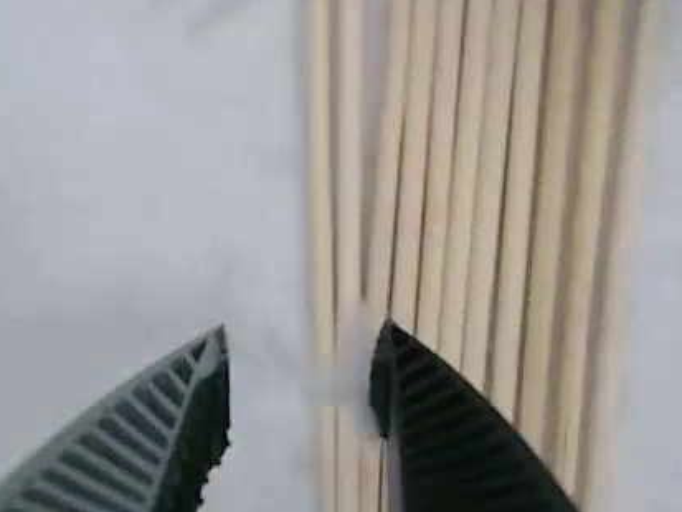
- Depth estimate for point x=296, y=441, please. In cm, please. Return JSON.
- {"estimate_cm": 19.8}
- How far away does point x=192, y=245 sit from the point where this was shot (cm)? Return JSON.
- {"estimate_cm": 19.2}
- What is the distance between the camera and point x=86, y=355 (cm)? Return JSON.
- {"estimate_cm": 20.3}
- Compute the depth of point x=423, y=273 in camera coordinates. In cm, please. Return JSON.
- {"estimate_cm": 18.4}
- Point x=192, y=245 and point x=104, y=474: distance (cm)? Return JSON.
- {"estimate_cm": 10.3}
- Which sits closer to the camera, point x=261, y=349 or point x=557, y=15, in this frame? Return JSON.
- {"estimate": "point x=557, y=15"}
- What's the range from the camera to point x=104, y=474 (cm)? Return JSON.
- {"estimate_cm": 9.4}
